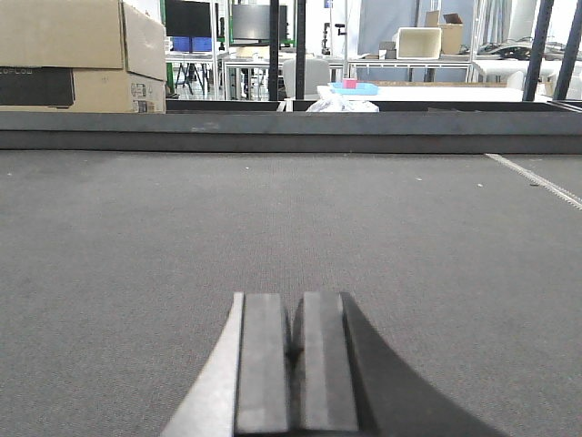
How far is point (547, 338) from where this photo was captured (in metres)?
0.36

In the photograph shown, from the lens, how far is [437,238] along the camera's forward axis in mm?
535

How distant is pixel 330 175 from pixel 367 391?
2.283ft

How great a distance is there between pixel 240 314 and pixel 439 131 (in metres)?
0.87

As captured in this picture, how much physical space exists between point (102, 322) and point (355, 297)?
0.21 m

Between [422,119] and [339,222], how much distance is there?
43.3 centimetres

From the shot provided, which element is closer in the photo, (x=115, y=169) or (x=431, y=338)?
(x=431, y=338)

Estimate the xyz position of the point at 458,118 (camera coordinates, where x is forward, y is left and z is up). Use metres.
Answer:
(0.902, -0.337, 0.168)

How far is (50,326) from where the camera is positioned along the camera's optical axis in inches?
14.13

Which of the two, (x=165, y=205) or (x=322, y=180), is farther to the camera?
(x=322, y=180)

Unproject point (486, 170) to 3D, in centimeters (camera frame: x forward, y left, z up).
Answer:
(80.2, -34.7, 5.7)

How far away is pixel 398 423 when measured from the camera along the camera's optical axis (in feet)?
0.22

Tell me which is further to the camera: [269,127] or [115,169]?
[269,127]

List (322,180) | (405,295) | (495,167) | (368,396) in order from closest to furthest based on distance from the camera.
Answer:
(368,396)
(405,295)
(322,180)
(495,167)

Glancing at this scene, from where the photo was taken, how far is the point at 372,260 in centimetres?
47.6

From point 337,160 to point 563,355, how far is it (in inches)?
22.15

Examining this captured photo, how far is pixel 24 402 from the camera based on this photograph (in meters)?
0.28

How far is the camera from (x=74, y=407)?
0.28 meters

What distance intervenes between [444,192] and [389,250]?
242 millimetres

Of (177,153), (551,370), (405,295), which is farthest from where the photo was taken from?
(177,153)

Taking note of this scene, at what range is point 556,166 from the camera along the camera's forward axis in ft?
2.69

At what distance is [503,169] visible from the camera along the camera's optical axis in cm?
80.7

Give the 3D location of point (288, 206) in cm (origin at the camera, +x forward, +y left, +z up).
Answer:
(62.8, 0.1, -0.4)
